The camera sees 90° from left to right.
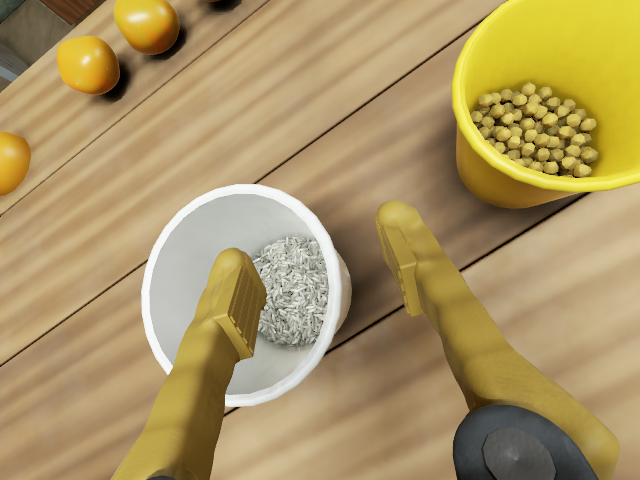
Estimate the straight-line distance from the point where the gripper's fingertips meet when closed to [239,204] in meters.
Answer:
0.068

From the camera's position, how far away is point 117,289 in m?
0.296

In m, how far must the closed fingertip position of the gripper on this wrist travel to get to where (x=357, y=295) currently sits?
0.114

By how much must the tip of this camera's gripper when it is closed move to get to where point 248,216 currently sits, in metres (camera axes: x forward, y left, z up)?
(0.063, 0.044, 0.022)

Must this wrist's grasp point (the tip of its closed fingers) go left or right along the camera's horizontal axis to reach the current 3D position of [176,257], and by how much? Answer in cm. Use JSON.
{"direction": "left", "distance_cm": 8.2}

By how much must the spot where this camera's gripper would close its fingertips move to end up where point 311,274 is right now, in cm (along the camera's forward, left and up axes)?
(10.6, 0.5, -1.9)

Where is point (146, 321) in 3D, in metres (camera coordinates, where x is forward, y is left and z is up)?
(0.166, 0.090, -0.042)

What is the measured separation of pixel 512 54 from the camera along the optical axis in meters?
0.183

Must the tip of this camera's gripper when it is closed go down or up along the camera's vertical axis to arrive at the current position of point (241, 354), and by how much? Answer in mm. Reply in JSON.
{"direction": "down", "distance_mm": 33}

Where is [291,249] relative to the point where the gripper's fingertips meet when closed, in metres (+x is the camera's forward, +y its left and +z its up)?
(0.112, 0.021, -0.001)

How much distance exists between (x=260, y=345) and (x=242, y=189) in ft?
0.391

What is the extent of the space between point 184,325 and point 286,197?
0.098 m

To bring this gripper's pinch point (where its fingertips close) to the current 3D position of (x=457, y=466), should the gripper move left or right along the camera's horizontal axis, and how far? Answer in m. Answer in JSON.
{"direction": "right", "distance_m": 0.022}

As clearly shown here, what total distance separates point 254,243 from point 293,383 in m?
0.121

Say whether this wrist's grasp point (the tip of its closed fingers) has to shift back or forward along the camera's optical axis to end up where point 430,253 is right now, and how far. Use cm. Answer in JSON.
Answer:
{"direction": "back", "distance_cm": 3.6}

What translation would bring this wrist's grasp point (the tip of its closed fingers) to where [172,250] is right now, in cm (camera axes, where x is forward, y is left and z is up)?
(4.3, 8.2, 0.1)

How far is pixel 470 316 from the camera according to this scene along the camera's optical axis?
0.074 metres

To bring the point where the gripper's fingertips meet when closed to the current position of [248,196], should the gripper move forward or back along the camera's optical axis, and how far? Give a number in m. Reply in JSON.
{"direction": "forward", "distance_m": 0.032}

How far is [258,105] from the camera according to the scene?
289 millimetres

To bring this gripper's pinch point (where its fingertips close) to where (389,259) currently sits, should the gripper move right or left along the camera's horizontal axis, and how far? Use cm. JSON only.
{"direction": "right", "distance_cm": 2.7}
